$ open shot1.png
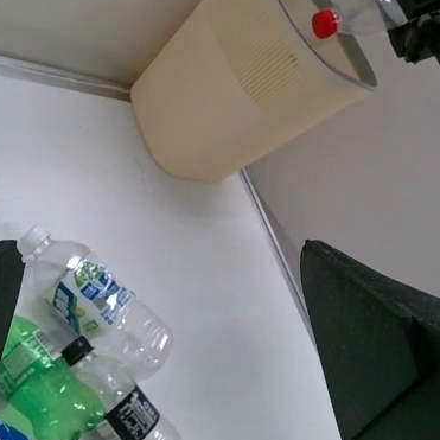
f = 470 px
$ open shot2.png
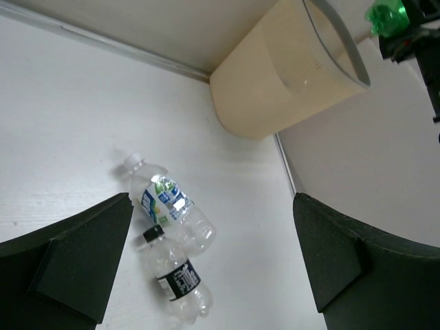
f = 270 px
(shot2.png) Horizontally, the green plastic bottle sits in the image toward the right.
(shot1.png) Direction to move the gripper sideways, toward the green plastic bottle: left.
